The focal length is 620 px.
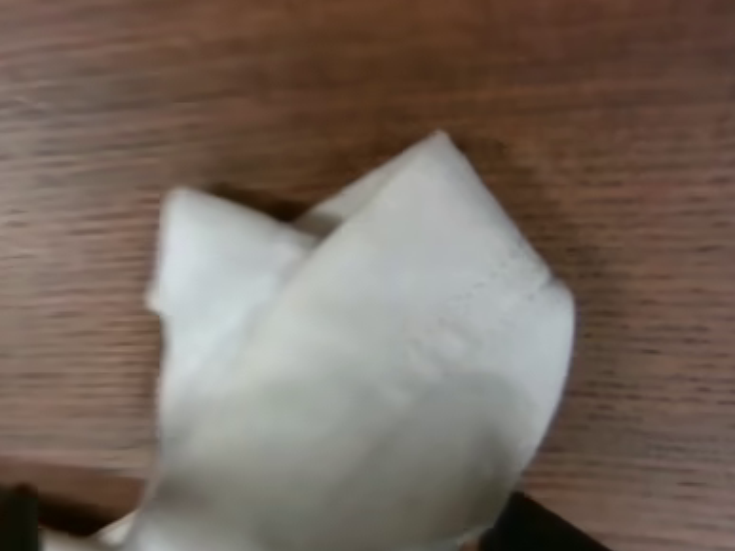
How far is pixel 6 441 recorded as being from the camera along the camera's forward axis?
4.38 inches

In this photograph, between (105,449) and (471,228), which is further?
(105,449)

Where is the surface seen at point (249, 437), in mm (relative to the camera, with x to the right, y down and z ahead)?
(-17, 24, 87)

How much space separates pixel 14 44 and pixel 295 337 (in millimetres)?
70

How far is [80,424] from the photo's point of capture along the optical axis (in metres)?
0.110

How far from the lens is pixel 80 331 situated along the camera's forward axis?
107 millimetres

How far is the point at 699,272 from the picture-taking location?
0.102 m

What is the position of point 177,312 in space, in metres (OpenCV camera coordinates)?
(-0.031, 0.006, 0.096)

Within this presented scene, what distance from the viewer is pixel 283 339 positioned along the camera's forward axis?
0.292 feet

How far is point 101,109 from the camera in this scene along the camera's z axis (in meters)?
0.100

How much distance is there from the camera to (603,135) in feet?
0.325

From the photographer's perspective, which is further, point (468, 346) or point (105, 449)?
point (105, 449)

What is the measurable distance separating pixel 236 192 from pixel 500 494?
0.062 m

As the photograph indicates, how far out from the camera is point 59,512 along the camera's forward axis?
11.4cm

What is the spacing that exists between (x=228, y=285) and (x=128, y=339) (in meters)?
0.027

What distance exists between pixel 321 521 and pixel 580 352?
50 millimetres

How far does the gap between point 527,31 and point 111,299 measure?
81 millimetres

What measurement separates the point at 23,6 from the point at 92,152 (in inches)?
1.05

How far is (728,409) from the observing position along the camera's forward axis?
4.17 inches

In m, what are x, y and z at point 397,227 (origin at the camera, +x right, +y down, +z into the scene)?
(0.004, -0.007, 0.090)
